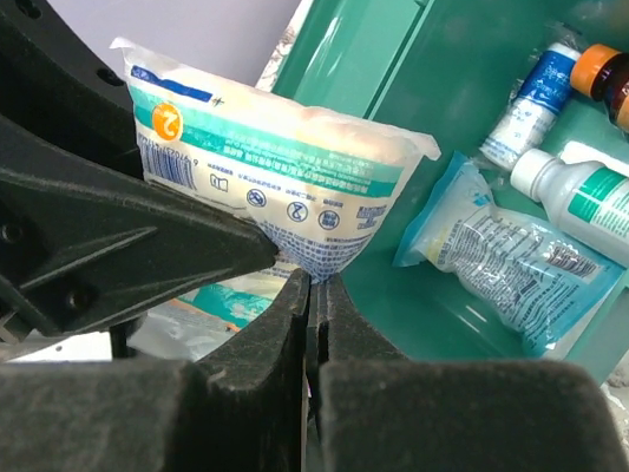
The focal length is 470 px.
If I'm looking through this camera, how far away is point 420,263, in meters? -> 0.351 meters
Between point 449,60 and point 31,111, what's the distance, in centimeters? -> 21.5 centimeters
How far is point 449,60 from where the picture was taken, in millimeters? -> 267 millimeters
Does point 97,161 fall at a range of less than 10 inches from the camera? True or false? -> true
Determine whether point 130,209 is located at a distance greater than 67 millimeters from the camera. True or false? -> true
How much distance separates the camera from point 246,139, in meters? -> 0.121 meters
